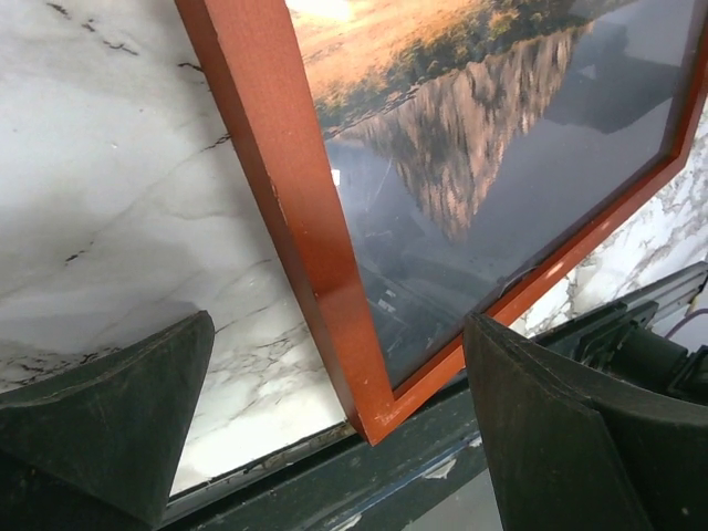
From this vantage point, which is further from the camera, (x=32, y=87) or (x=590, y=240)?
(x=590, y=240)

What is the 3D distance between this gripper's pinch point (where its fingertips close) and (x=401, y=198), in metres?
0.059

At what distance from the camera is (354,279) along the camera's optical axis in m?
0.165

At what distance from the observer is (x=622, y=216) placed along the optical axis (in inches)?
12.23

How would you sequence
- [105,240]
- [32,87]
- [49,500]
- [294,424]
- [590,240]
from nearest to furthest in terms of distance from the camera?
[49,500]
[32,87]
[105,240]
[294,424]
[590,240]

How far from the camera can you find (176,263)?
0.137m

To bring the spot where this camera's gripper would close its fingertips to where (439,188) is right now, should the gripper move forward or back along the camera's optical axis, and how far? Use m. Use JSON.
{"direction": "forward", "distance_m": 0.036}

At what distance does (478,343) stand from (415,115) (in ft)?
0.282

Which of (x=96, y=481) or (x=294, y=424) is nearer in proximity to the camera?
(x=96, y=481)

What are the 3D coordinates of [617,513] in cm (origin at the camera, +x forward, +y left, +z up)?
(6.7, -4.1, -3.8)

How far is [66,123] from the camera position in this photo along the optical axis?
0.105 metres

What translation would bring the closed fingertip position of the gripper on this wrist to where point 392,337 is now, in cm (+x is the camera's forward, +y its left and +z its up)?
(6.0, -2.3, -1.4)

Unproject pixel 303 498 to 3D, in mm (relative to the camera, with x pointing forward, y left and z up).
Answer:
(241, 30, -128)

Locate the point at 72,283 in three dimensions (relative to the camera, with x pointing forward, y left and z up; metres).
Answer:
(0.120, 0.080, -0.004)

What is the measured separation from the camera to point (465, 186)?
19.5cm

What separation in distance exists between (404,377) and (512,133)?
133 mm

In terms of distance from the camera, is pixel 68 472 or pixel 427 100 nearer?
pixel 68 472

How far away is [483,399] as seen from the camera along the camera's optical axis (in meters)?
0.125

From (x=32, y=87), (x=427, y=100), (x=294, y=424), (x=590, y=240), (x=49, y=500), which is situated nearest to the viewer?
(x=49, y=500)

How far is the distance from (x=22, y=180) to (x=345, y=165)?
3.61 inches

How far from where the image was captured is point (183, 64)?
115 mm

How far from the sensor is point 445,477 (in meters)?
0.345

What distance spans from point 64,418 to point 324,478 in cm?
19.9

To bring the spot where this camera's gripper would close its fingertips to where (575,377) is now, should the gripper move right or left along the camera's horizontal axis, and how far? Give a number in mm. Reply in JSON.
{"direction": "right", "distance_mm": 51}

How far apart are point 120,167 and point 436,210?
12.3 centimetres

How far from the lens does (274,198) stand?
0.129 m

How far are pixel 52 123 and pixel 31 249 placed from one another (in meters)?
0.033
